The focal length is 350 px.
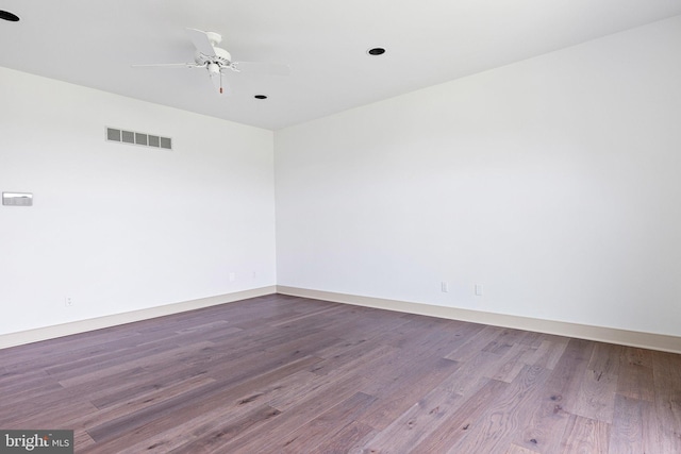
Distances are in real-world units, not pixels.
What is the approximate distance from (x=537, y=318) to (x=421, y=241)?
154 cm

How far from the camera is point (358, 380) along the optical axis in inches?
105

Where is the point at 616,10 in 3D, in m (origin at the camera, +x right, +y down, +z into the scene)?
(2.24, -1.76, 2.88)

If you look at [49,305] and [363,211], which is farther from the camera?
[363,211]

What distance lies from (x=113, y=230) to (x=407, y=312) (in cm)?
389

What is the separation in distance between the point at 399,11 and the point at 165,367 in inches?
138

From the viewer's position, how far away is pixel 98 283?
428cm

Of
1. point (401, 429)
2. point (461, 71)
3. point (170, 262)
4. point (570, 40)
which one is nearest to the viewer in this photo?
point (401, 429)

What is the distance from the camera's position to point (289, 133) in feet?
20.1

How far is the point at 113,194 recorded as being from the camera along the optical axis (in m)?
4.43

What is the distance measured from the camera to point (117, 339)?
3820 millimetres

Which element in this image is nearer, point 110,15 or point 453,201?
point 110,15

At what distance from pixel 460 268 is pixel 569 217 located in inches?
50.0

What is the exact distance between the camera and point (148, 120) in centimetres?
475

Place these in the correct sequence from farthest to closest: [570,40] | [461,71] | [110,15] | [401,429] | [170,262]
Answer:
1. [170,262]
2. [461,71]
3. [570,40]
4. [110,15]
5. [401,429]

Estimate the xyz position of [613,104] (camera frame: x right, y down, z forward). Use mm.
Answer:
(2543, -1140, 3299)

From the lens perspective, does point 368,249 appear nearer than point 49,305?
No

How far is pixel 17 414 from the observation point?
2.26 metres

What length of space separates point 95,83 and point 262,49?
2.21m

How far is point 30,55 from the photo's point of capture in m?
3.39

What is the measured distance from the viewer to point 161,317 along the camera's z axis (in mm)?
4766

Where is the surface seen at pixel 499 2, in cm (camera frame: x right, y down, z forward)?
(123, -173, 273)

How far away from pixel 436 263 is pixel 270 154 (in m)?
3.58
